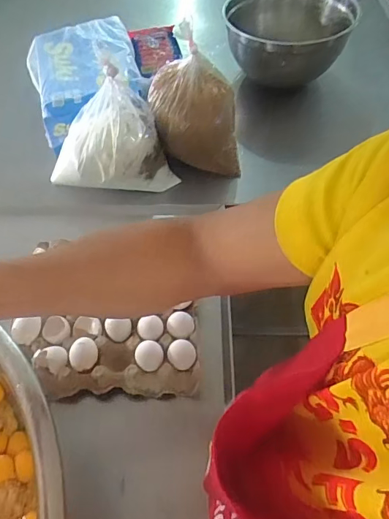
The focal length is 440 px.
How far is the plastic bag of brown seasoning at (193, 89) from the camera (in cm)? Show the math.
Edge pixels: (185, 19), (196, 168)
Actual size ≈ 30.4 cm
Apparent size = √((196 − 185)² + (168 − 19)²) = 149 px
Distance from the camera = focal length × actual size ÷ apparent size = 440 × 30.4 ÷ 149 = 89.8 cm
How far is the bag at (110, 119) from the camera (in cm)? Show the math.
Edge pixels: (112, 58), (112, 189)
Actual size ≈ 26.4 cm
Apparent size = 189 − 58 = 131 px
Distance from the camera = focal length × actual size ÷ apparent size = 440 × 26.4 ÷ 131 = 88.7 cm
